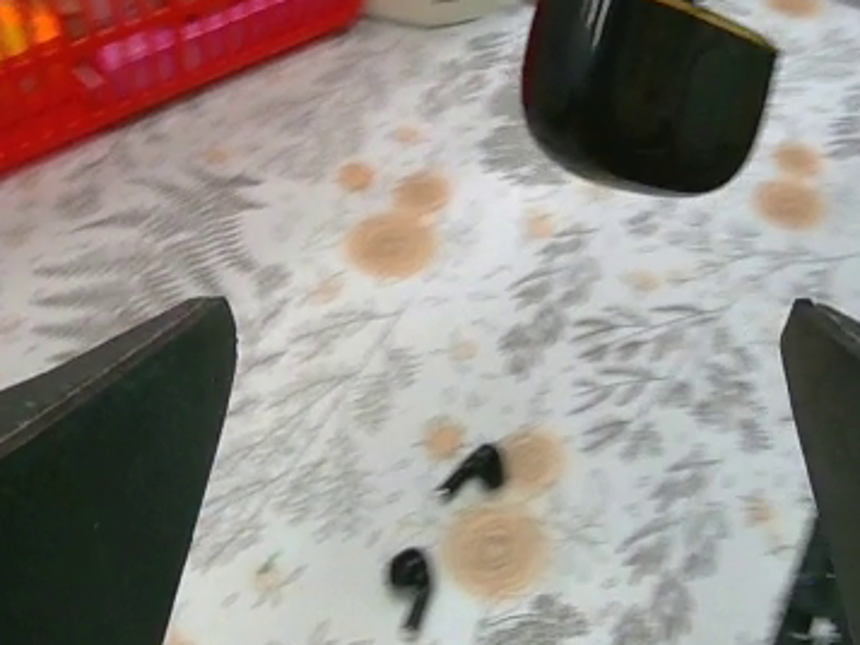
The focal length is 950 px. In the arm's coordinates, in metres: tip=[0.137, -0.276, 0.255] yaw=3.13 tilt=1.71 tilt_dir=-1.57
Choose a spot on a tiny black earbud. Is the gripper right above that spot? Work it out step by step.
Tiny black earbud: pixel (480, 465)
Going straight down, the gripper lands: below the picture
Error right in the picture ≈ 0.002 m
Error up in the picture ≈ 0.118 m
Picture right, in the arm's axes = (cos(yaw), sin(yaw)) = (cos(3.13), sin(3.13)) = (-1.000, 0.012)
Picture up, in the arm's axes = (-sin(yaw), cos(yaw)) = (-0.012, -1.000)
Move = error right × picture right + error up × picture up = 0.002 × (-1.000, 0.012) + 0.118 × (-0.012, -1.000) = (-0.003, -0.118) m
Target = tip + move = (0.137, -0.276) + (-0.003, -0.118) = (0.134, -0.394) m
Length of the move = √((-0.003)² + (-0.118)²) = 0.118 m
Lined up (within 0.02 m)? 0.118 ≥ 0.02, so no
